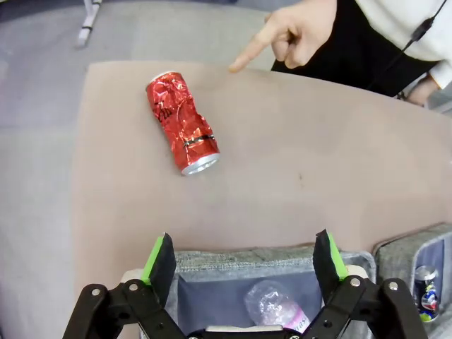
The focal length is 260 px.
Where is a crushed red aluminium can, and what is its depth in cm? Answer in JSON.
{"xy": [188, 133], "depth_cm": 29.4}
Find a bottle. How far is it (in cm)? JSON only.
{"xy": [270, 306], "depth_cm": 30.0}
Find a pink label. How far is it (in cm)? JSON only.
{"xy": [301, 320], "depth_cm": 29.2}
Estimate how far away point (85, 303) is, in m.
0.082
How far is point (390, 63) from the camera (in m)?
0.441
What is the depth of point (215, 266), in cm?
25.8
